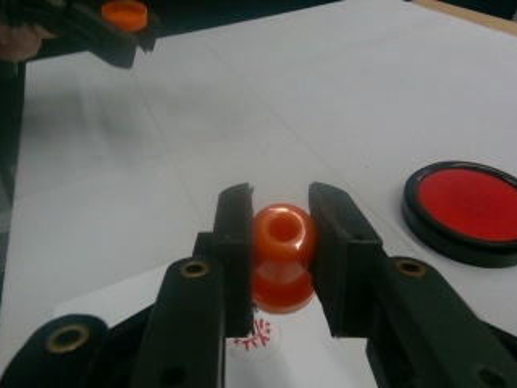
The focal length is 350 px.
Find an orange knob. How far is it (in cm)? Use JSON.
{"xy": [285, 230], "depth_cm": 8.6}
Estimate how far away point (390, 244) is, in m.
0.185
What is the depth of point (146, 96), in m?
0.329
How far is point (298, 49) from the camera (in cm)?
38.5
